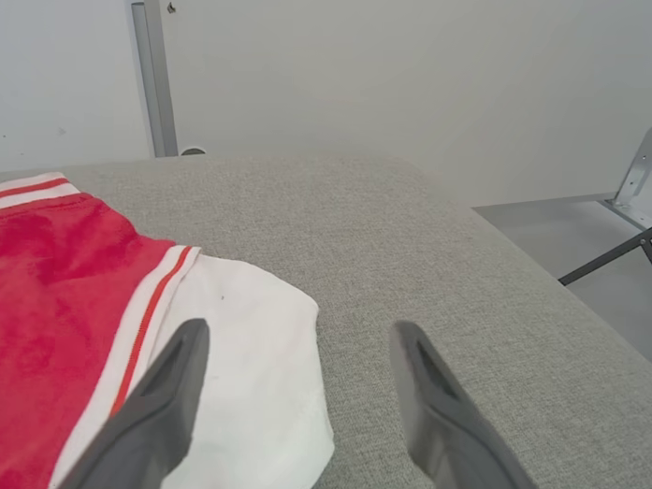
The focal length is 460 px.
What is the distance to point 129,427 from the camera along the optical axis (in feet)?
0.240

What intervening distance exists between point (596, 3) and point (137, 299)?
81.1 centimetres

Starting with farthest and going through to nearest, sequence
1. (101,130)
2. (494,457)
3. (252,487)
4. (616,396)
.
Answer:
(101,130) > (616,396) > (252,487) > (494,457)

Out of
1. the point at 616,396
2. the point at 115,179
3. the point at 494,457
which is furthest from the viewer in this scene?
the point at 115,179

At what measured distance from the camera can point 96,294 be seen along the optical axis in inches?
8.27

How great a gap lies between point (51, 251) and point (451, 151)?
2.238ft

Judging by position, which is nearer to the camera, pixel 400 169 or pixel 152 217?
pixel 152 217

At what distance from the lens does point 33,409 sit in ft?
0.549

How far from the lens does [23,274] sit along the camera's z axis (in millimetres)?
211

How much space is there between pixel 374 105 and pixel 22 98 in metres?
0.455

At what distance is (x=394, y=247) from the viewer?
294mm

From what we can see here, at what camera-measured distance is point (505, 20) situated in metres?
0.685

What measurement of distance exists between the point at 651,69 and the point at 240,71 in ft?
2.368

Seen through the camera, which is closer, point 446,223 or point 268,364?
point 268,364

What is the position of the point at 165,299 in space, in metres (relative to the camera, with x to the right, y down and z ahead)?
(-0.074, 0.025, 0.207)

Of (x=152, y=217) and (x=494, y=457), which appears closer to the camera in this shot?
(x=494, y=457)

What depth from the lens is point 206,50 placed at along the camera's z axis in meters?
0.560

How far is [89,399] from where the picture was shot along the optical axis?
0.171 m

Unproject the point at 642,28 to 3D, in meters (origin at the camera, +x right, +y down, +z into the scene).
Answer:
(0.512, -0.351, 0.771)

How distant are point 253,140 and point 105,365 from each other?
50.7 centimetres

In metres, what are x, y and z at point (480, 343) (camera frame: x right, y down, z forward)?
(0.076, 0.049, 0.232)

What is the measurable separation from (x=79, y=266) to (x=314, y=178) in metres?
0.195

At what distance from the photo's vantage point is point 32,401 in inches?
6.68
